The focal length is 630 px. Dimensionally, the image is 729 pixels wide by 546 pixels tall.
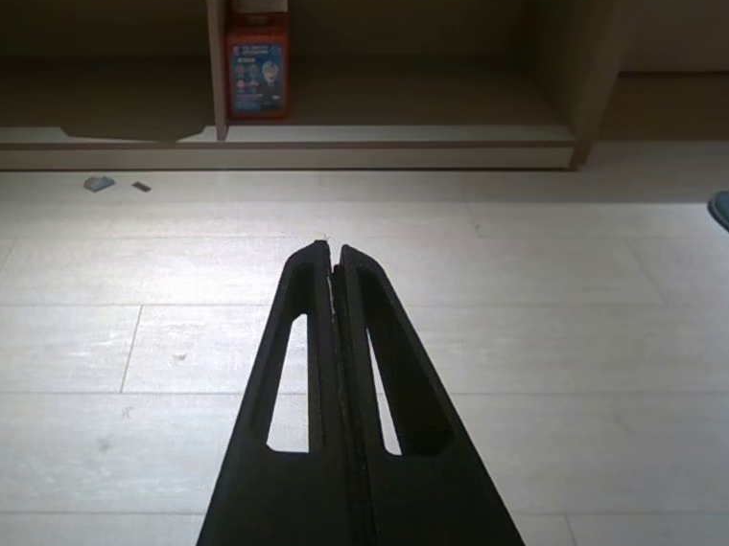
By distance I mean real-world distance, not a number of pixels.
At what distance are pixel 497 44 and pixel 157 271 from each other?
119.2 centimetres

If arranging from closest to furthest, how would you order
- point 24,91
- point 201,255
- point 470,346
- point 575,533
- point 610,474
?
1. point 575,533
2. point 610,474
3. point 470,346
4. point 201,255
5. point 24,91

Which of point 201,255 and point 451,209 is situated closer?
point 201,255

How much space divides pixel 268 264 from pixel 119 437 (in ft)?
1.420

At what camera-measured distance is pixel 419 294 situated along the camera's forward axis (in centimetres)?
113.5

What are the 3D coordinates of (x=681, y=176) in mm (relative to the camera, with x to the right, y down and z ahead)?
(704, -216, 1518)

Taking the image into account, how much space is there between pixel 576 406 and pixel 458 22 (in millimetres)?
1181

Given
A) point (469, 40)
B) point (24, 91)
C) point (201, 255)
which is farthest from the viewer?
point (469, 40)

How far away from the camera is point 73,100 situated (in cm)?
146.1

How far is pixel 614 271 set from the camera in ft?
4.052

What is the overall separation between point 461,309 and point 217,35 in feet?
2.317

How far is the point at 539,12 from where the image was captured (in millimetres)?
1647

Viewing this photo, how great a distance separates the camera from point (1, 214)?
1.215 m

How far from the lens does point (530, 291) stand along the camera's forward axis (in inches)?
46.07

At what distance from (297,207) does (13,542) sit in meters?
0.823

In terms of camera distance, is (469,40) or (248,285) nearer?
(248,285)

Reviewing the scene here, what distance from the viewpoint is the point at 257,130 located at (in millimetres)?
1397

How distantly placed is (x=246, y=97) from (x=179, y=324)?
621 millimetres

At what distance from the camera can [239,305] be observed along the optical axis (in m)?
1.072

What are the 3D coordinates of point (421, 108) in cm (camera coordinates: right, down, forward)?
(12.9, -39.3, 153.4)

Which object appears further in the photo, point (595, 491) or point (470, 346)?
point (470, 346)

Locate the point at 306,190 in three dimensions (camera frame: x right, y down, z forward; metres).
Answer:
(-0.131, -0.182, 1.369)

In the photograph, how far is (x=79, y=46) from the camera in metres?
1.657
